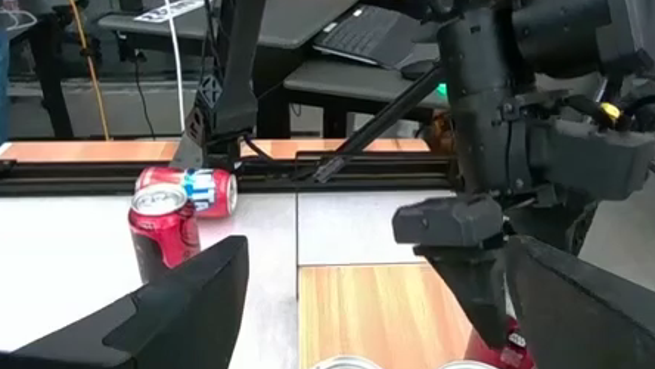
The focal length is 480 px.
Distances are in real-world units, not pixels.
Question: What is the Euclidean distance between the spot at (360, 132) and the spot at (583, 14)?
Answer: 44.9 centimeters

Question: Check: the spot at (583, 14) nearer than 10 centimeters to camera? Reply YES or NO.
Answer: NO

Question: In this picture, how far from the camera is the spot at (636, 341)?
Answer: That's 6.7 centimeters.

